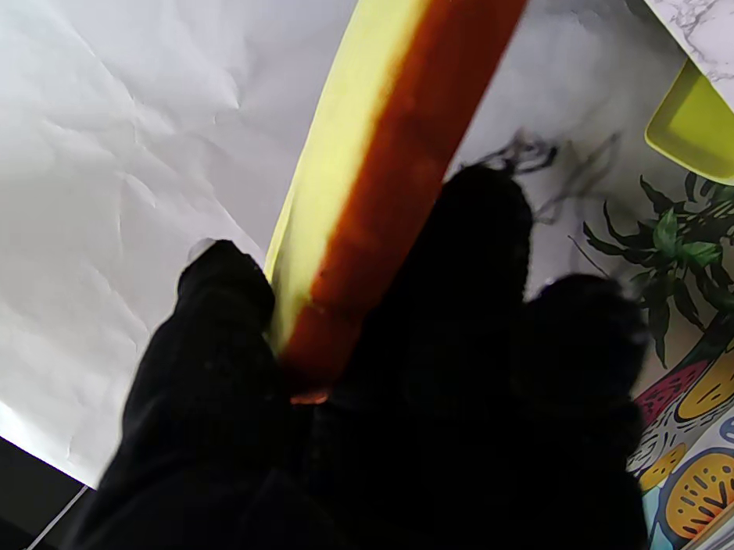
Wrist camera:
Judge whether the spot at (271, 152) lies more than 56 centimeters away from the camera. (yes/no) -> yes
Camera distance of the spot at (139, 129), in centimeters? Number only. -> 68.3
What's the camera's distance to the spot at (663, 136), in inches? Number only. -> 28.4
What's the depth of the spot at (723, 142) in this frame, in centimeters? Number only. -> 71.7
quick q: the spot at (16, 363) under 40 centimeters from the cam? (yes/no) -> no
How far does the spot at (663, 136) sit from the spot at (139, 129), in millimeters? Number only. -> 850
